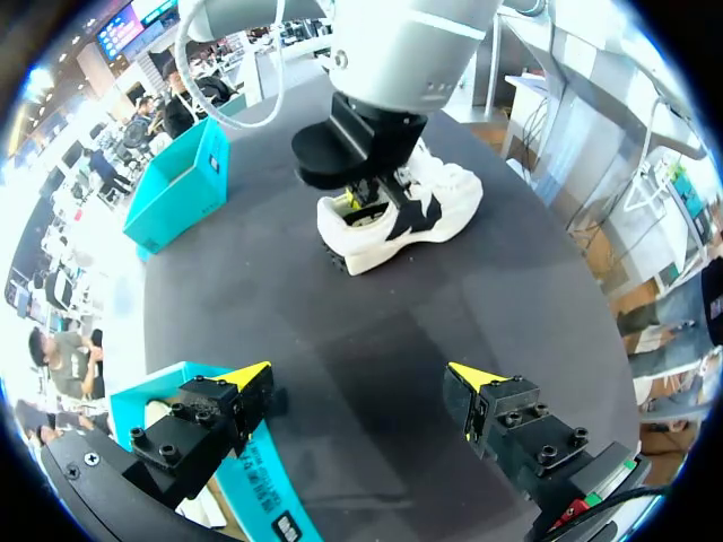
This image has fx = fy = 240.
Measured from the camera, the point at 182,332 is 39.1 centimetres away.
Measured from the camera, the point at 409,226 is 32.5 centimetres away.
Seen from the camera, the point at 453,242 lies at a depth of 37.4 centimetres.
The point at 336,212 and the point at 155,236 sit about 53.7 centimetres from each other.
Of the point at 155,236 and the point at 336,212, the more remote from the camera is the point at 155,236.
